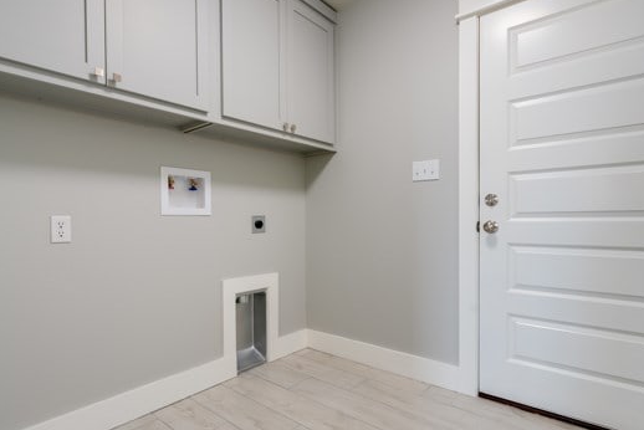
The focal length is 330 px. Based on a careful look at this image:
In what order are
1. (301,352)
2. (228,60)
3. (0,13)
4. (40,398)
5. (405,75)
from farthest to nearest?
(301,352), (405,75), (228,60), (40,398), (0,13)

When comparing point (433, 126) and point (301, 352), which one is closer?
point (433, 126)

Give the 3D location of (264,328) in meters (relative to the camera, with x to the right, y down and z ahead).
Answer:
(-0.40, 0.79, 2.31)

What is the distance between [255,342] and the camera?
2352 mm

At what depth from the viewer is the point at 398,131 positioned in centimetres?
212

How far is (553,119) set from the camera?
5.21 ft

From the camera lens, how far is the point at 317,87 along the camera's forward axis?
229 cm

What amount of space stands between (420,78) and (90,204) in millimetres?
1890

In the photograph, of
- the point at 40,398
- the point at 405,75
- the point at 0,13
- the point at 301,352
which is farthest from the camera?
the point at 301,352

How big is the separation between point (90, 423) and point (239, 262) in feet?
3.41

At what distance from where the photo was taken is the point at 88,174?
155 cm

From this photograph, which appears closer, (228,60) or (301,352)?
(228,60)

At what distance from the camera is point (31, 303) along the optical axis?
4.58 feet

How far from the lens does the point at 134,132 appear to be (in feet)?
5.60

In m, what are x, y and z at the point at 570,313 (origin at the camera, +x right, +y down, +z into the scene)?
(1.17, 0.47, 1.54)

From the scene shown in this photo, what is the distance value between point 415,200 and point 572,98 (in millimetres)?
897

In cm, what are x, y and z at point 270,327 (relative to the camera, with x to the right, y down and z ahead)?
(-36, 78, 231)

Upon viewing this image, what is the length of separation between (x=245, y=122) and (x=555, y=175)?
1599 millimetres

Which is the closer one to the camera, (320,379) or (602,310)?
(602,310)

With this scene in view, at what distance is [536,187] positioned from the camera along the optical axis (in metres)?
1.63

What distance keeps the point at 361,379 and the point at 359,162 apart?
141cm

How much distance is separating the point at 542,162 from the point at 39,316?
2.37 meters

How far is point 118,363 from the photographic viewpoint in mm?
1618
